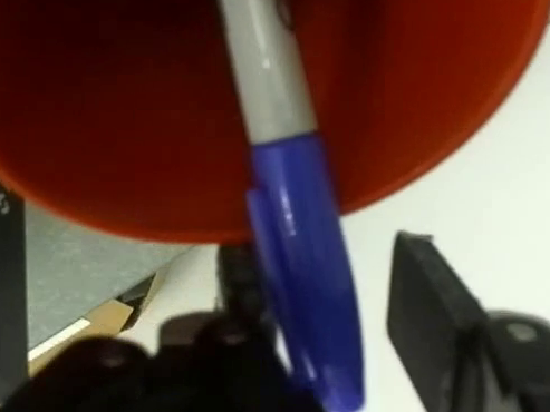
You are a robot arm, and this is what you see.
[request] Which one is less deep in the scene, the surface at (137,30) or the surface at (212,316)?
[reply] The surface at (212,316).
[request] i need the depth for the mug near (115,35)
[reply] 16.9 cm.
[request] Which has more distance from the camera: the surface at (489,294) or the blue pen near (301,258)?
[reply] The surface at (489,294).
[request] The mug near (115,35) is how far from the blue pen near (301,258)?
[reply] 6.7 cm.
